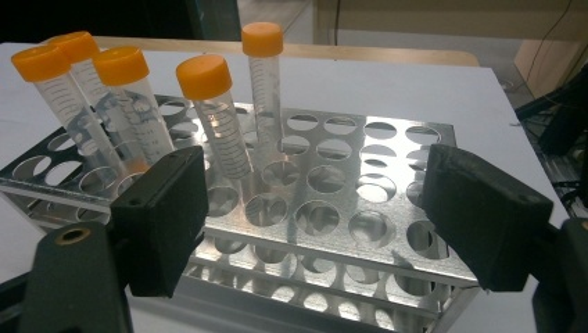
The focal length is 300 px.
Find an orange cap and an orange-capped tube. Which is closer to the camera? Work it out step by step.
Orange cap: at (262, 36), depth ≈ 14.8 cm
Orange-capped tube: at (203, 74), depth ≈ 11.7 cm
Depths: 11.7 < 14.8
Closer to the camera: orange-capped tube
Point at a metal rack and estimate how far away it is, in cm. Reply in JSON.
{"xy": [323, 243], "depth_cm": 12.3}
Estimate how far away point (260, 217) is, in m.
0.137
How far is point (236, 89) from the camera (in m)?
0.375
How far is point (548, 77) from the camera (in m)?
1.384
